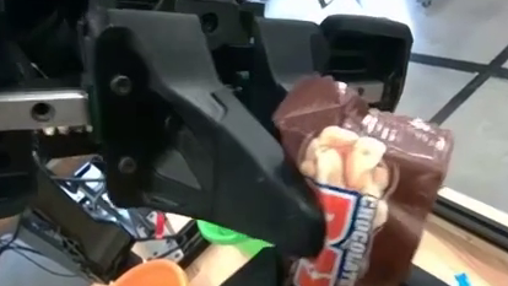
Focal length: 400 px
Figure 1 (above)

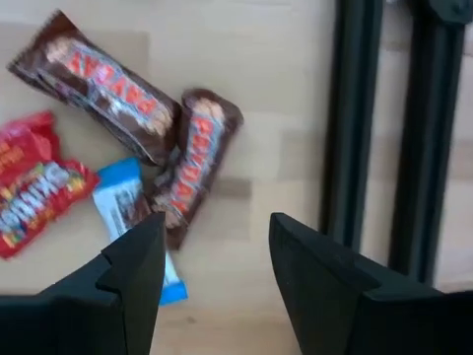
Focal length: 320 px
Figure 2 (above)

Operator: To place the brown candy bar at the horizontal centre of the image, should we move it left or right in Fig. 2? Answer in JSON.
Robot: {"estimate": "right"}
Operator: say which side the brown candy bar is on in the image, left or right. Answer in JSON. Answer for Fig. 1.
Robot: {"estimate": "right"}
